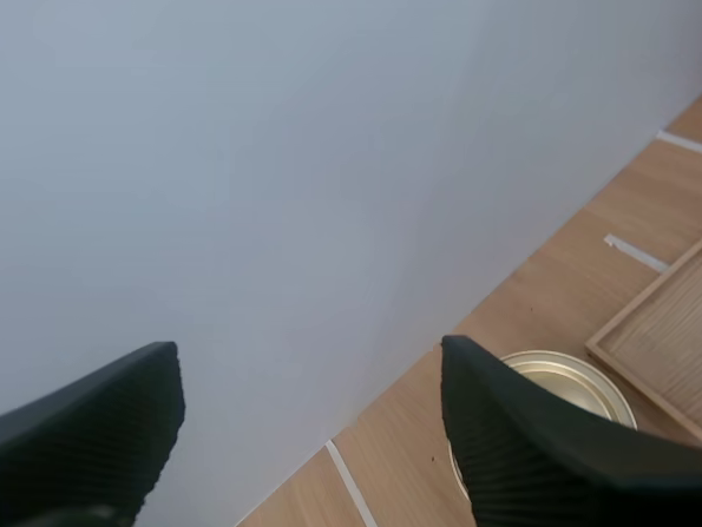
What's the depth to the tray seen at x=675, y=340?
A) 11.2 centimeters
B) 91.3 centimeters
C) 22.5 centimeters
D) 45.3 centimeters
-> D)
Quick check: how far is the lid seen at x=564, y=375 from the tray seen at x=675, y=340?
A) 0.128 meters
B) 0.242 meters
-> A)
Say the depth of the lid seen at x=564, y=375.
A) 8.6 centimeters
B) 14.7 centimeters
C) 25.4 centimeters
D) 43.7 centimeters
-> D)
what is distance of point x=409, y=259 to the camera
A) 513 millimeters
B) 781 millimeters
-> A)
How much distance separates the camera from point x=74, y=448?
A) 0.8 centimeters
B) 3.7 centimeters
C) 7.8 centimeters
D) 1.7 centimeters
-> C)
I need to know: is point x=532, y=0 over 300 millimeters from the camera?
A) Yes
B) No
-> A)
